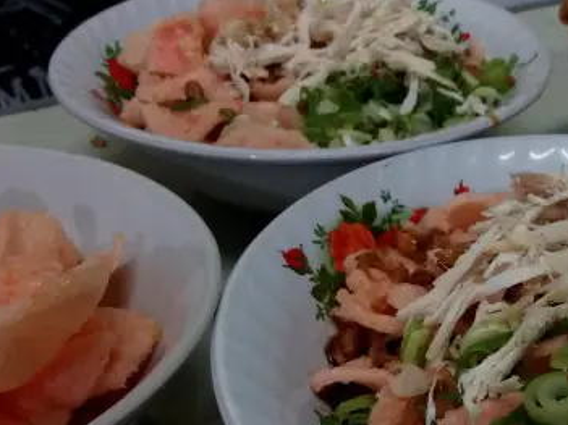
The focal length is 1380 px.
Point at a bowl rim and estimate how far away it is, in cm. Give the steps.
Pixel: (306, 157)
Opposite edges: (54, 89), (549, 75)
Span in pixels = √((549 - 54)² + (89 - 75)²) = 495 px
Physical span ≈ 19.4 cm
Distance from the camera = focal length × physical span / span in pixels = 1380 × 19.4 / 495 = 54.1 cm
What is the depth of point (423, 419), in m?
0.428
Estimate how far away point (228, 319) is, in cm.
42.7
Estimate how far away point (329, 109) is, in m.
0.570
